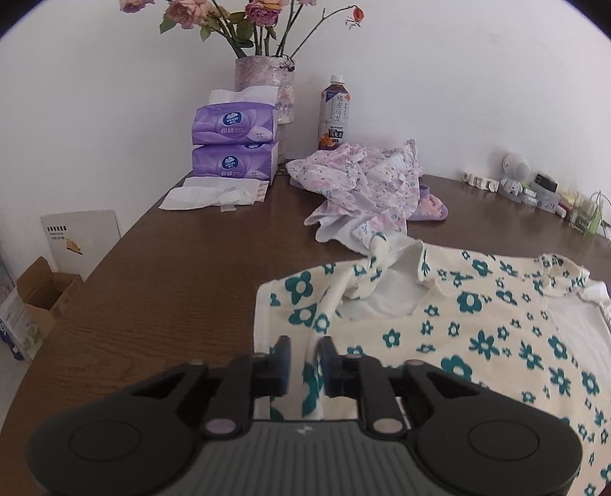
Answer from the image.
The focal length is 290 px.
[request] Could you work out the distance between the lilac garment at (363,187) and the tabletop at (172,290)? Round it.
[reply] 0.33 meters.
[request] Estimate how far from the lens pixel (464,106) is. Round it.
[reply] 0.55 meters.
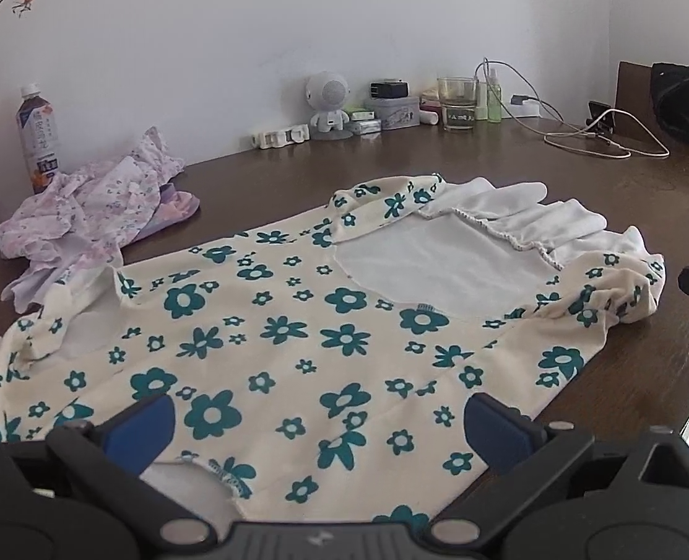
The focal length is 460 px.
[request] Could you work out the distance between the bottle at (38,138) and the crumpled lilac floral garment at (93,206)? Round it.
[reply] 0.20 meters.
[request] Estimate how far from the lens pixel (47,62) is. Round it.
[reply] 0.57 meters.
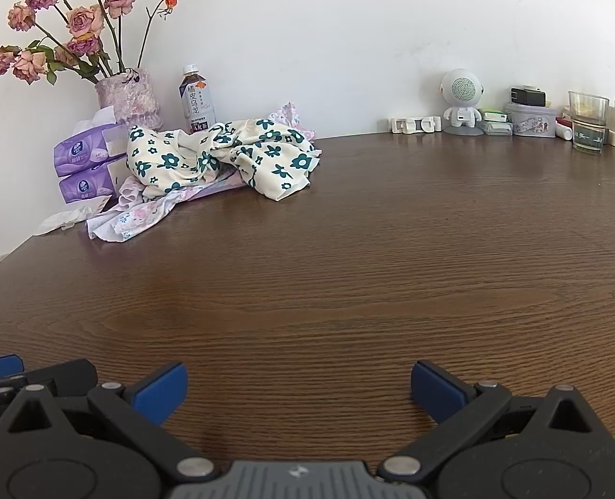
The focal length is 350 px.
[request] Could you work out the distance between pixel (92,94) and the white robot figurine at (461,99)? Round it.
[reply] 0.84 meters.
[request] Estimate how far from the lens pixel (92,94) is. Round it.
[reply] 0.70 meters.
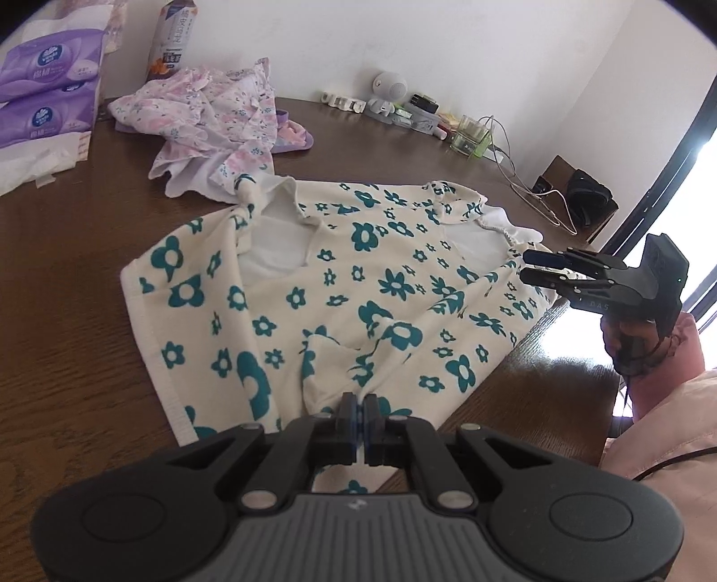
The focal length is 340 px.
[request] Could you work out the distance between the crumpled pink floral garment at (215,121) and pixel (328,226)? Round it.
[reply] 0.24 meters.
[request] Estimate how far from the lens pixel (514,451) is. Round it.
[reply] 0.08 meters.
